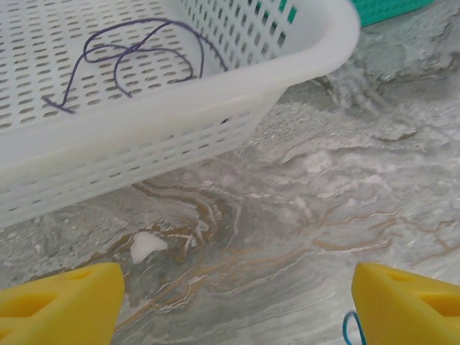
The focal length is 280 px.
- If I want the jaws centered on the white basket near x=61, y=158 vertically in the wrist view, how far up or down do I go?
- up by 4.0 cm
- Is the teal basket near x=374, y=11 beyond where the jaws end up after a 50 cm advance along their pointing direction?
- no
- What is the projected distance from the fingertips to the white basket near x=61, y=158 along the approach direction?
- roughly 0.6 cm
